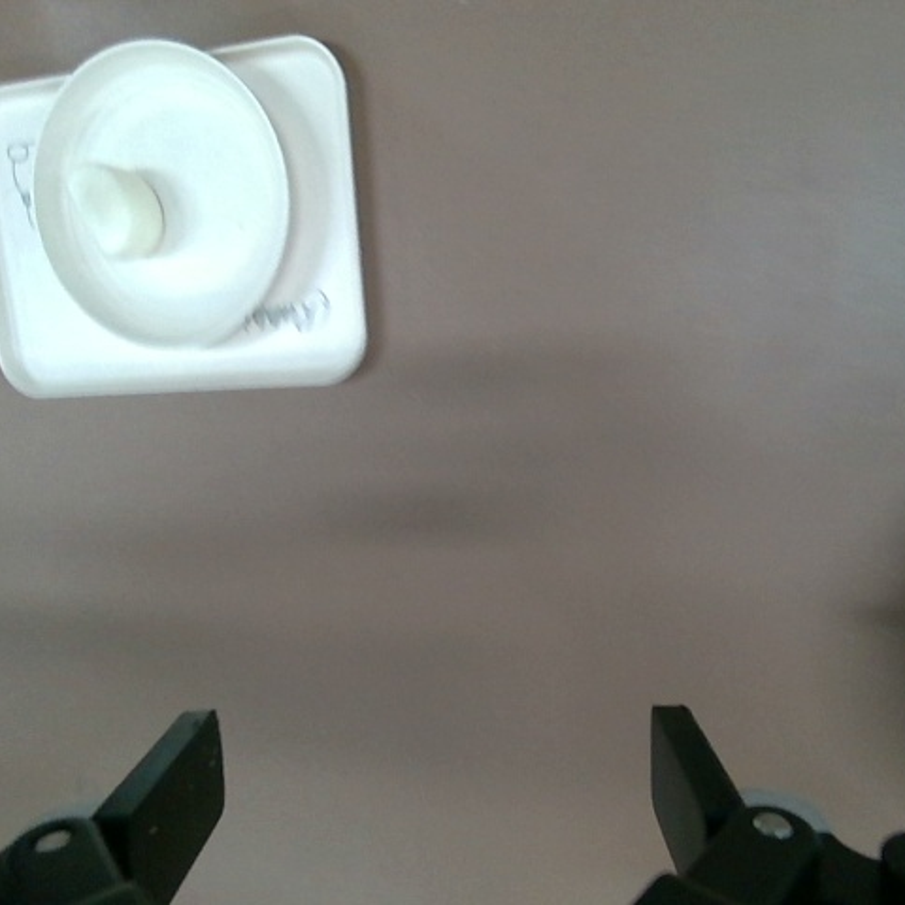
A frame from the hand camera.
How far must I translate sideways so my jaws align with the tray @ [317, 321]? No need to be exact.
10 centimeters to the left or so.
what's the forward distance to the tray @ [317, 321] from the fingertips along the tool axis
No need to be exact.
The tray @ [317, 321]: 35 centimeters.
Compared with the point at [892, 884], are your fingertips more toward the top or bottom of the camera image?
The fingertips are closer to the top edge than the point at [892, 884].
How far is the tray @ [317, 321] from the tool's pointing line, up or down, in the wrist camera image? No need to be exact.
Estimate: 11 centimeters up.
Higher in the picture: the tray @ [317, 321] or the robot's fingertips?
In the picture, the tray @ [317, 321] appears higher than the robot's fingertips.
